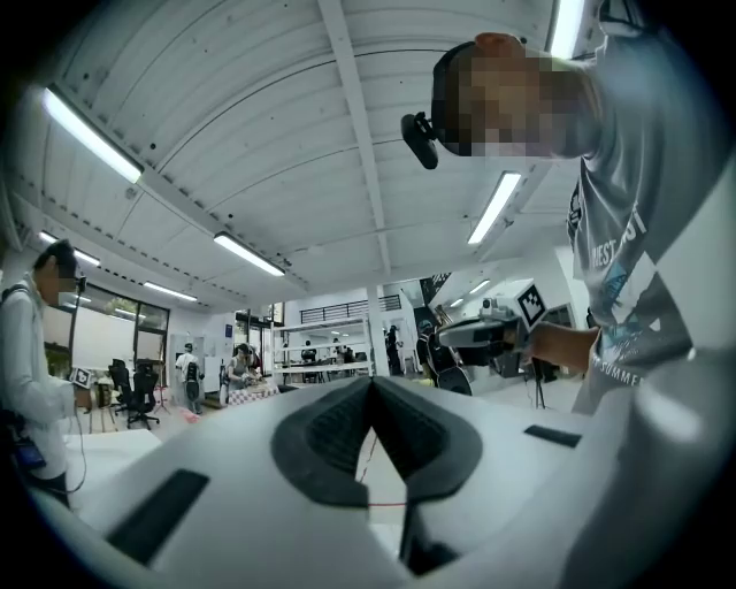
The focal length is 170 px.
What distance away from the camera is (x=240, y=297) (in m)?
3.731

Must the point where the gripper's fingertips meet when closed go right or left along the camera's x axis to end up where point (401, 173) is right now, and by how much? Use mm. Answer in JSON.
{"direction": "right", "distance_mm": 318}

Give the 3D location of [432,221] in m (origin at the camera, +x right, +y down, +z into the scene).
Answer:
(0.910, -1.016, 2.285)

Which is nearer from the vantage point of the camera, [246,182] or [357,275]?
[246,182]

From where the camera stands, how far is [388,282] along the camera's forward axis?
3.516m

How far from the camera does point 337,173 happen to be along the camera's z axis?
4.657 ft

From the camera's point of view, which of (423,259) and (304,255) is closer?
(304,255)

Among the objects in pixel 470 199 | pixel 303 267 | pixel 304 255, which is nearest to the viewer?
pixel 470 199

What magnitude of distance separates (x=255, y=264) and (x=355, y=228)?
1400 millimetres

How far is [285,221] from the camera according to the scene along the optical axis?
1.895m

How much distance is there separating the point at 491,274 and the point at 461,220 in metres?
2.757

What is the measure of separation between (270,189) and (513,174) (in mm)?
2227

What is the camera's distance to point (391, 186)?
1654 mm

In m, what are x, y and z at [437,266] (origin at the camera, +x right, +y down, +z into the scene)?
(1.430, -0.555, 3.458)

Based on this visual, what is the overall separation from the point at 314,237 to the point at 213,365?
178.57 inches

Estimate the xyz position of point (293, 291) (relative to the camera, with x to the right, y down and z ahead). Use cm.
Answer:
(-174.9, -3.0, 387.3)

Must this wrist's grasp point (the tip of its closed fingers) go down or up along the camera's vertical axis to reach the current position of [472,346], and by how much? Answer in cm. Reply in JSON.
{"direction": "down", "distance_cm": 3.3}

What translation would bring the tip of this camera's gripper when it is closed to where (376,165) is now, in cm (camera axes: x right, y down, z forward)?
(6.4, -122.7, 127.4)

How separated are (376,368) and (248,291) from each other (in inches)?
132.82

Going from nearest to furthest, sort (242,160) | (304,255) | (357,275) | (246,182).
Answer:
(242,160) → (246,182) → (304,255) → (357,275)

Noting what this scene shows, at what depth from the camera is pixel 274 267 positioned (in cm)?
216.9

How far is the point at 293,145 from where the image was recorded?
107.8 cm

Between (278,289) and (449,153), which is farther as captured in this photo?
(278,289)

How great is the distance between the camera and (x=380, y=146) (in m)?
1.209

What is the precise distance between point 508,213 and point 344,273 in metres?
3.084

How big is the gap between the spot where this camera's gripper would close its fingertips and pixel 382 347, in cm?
322.5

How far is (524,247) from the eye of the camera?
10.234 feet
